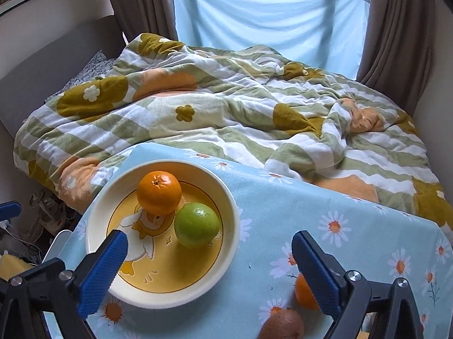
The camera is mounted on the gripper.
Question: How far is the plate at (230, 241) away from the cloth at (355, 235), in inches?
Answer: About 7 in apart.

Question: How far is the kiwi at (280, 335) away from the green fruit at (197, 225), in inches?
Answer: About 6 in apart.

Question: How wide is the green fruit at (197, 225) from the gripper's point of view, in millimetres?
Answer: It measures about 51 mm.

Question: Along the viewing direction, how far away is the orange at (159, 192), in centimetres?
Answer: It's roughly 24 cm from the lens.

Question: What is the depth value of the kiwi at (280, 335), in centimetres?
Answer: It's about 14 cm away.

